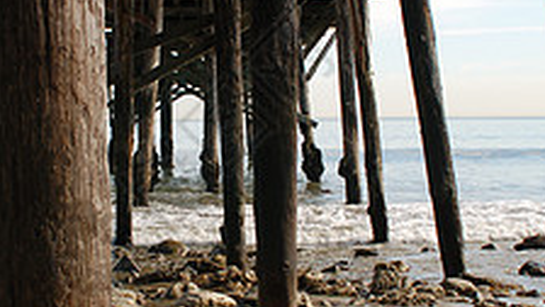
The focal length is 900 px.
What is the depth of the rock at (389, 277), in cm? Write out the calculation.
Endpoints: (371, 278), (409, 278)
Physical size ≈ 29.2 cm
Apparent size = 409 - 371 = 38 px
Distance = focal length · physical size / apparent size = 900 · 29.2 / 38 = 691.6 cm
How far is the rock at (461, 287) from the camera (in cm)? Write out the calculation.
Endpoints: (441, 285), (480, 293)
Physical size ≈ 29.0 cm
Apparent size = √((480 - 441)² + (293 - 285)²) = 40 px
Distance = focal length · physical size / apparent size = 900 · 29.0 / 40 = 652.5 cm
